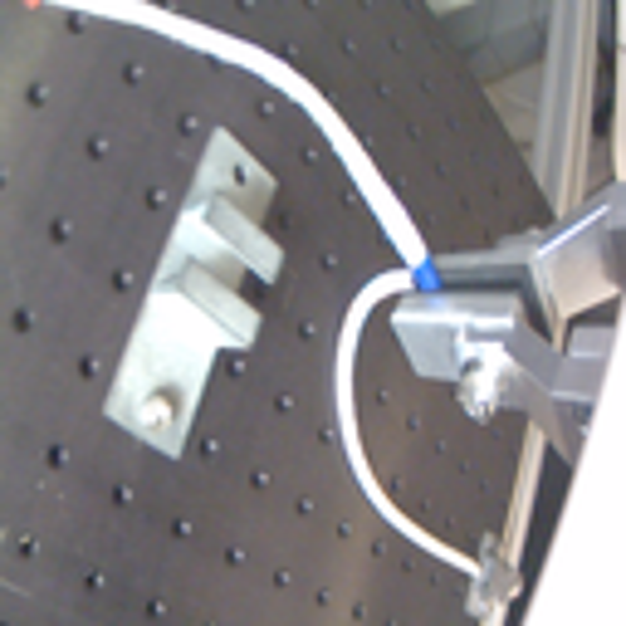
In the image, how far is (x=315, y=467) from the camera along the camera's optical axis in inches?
8.58

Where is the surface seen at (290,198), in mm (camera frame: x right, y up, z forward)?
(-8, 37, 211)

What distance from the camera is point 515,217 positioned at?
0.32m

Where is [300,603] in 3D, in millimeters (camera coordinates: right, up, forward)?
(-4, -93, 213)

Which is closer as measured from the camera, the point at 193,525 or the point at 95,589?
the point at 95,589

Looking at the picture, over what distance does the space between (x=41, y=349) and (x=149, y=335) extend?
37mm

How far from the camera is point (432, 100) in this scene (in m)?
0.27

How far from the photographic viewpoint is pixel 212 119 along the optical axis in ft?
0.62

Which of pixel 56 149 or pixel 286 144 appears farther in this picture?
pixel 286 144

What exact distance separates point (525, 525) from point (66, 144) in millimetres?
342

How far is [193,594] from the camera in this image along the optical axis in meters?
0.18

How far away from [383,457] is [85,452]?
13.9 cm

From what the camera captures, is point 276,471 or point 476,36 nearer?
point 276,471

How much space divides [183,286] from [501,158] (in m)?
0.23

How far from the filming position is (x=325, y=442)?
8.73 inches

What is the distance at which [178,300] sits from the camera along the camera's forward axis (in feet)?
0.52

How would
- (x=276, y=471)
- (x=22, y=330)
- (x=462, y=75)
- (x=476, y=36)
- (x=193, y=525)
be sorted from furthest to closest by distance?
(x=476, y=36) > (x=462, y=75) > (x=276, y=471) > (x=193, y=525) > (x=22, y=330)

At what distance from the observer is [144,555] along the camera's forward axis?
17.2cm

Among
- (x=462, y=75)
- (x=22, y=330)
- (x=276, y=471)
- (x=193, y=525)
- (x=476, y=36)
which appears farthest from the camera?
(x=476, y=36)

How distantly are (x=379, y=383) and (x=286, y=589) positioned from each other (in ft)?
0.27

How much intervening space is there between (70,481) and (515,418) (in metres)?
0.27

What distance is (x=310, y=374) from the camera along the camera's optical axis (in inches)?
8.53

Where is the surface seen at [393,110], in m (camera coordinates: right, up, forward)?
(0.041, 0.077, 0.248)
